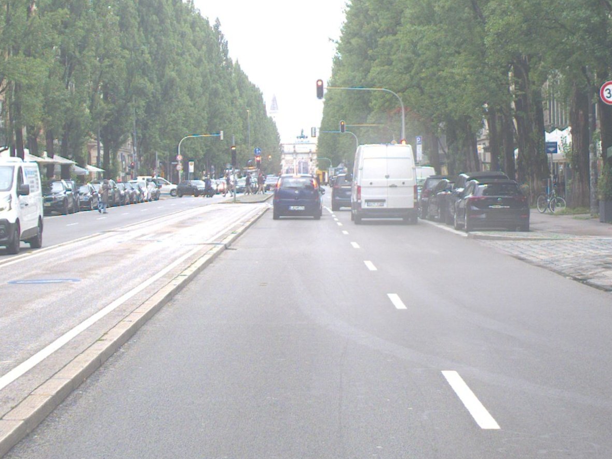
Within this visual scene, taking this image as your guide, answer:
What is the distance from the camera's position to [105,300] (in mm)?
19970

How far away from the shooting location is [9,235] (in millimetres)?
36393

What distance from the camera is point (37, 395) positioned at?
1155 cm

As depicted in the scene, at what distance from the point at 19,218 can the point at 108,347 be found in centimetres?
2226

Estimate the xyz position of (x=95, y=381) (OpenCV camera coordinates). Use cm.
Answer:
(-153, 110, 1295)

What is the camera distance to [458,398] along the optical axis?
1204 centimetres

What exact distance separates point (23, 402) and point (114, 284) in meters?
12.0

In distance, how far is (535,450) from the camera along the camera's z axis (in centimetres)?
997

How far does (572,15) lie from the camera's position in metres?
56.1

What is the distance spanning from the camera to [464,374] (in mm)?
13586

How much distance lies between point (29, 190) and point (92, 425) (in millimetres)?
26692

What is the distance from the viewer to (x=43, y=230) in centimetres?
3796

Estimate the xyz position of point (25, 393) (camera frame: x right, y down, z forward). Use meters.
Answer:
(-1.83, 1.07, 11.63)

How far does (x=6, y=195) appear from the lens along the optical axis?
120 feet

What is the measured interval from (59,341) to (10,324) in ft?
5.71

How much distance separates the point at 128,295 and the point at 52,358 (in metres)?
7.08

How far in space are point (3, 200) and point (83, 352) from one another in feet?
74.6

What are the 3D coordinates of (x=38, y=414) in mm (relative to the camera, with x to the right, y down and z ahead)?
(-1606, 1099, 10647)
